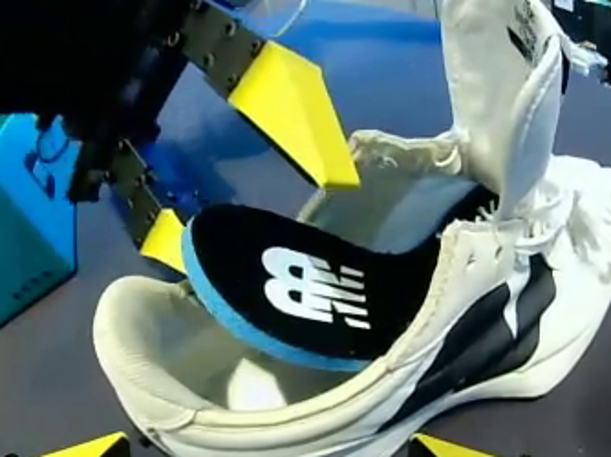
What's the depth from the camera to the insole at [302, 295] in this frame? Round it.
11 centimeters

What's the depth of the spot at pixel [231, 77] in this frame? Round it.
11 centimeters

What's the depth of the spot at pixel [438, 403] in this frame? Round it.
14 centimeters

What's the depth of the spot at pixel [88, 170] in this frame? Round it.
15 centimeters

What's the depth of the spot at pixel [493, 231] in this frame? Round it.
11 centimeters

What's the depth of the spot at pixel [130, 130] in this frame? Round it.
15 centimeters

